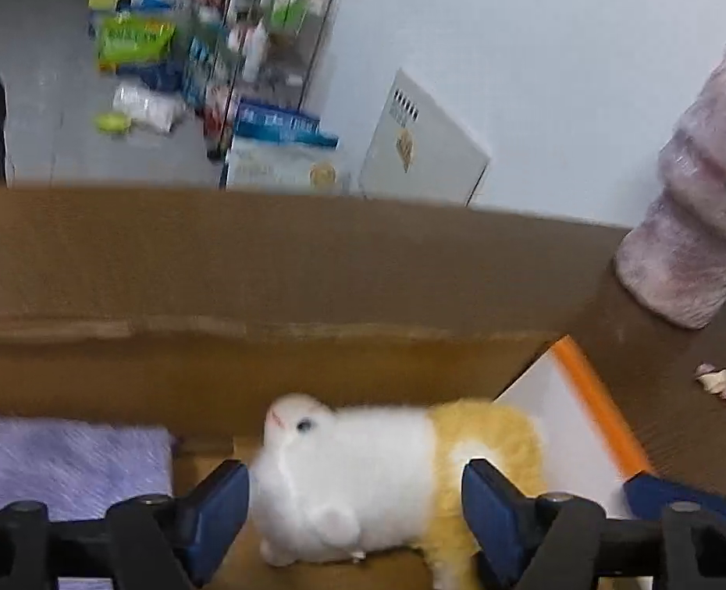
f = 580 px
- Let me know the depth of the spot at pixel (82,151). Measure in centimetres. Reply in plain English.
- The camera sees the spot at pixel (82,151) at a depth of 174.8 cm.
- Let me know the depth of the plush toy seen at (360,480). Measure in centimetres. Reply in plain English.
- The camera sees the plush toy seen at (360,480) at a depth of 19.2 cm.
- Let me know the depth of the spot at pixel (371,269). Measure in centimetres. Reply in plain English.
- The camera sees the spot at pixel (371,269) at a depth of 36.7 cm.
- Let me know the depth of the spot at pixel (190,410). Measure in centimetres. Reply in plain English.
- The camera sees the spot at pixel (190,410) at a depth of 21.0 cm.
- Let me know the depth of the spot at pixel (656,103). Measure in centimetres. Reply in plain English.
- The camera sees the spot at pixel (656,103) at a depth of 71.7 cm.
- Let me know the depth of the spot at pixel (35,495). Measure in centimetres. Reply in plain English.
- The camera sees the spot at pixel (35,495) at a depth of 15.9 cm.
